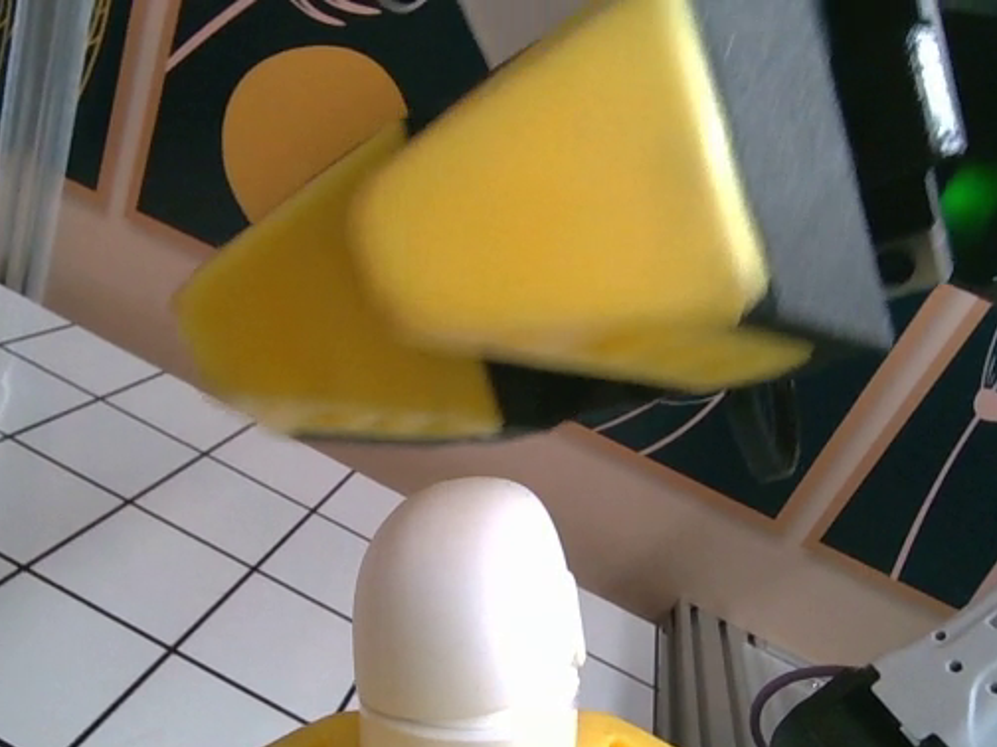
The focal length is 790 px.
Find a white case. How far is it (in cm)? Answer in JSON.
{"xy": [467, 692], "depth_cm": 6.7}
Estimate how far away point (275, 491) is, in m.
0.625
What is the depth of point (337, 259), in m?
0.116
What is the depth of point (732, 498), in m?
0.699
